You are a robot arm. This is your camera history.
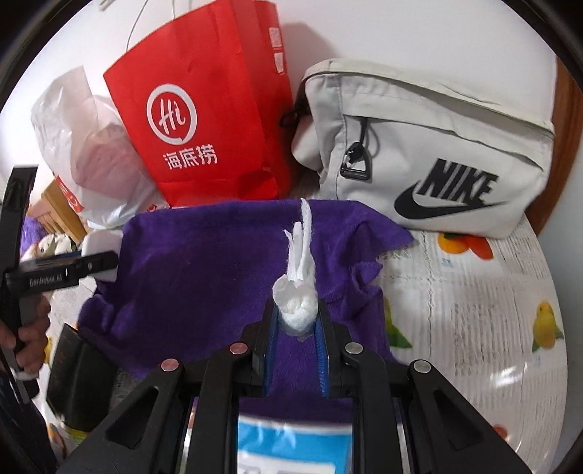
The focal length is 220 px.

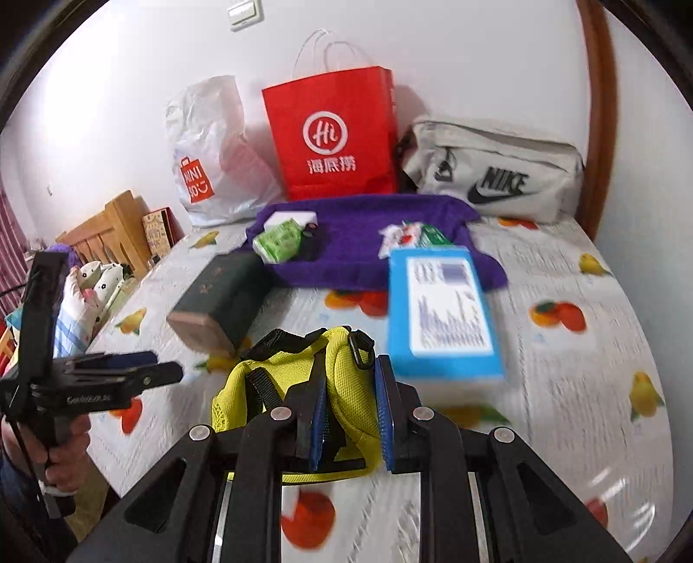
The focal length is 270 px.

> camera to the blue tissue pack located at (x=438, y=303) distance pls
21.9 cm
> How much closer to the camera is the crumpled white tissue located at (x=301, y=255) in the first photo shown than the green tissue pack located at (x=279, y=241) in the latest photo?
24.8 cm
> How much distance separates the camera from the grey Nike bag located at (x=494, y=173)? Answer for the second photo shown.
37.7 cm
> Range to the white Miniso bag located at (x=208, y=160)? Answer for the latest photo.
41.1 cm
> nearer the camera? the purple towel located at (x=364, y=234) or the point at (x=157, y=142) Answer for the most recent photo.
the purple towel located at (x=364, y=234)
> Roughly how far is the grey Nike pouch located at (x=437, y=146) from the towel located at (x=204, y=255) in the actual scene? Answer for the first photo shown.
28.0 cm
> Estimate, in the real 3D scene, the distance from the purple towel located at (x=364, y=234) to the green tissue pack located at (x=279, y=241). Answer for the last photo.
13.6 cm
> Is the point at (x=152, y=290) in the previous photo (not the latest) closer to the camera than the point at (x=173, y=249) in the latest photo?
yes
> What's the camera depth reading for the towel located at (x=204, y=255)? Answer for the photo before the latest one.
25.6 cm
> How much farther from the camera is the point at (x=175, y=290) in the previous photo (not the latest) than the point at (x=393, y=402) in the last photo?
15.0 cm
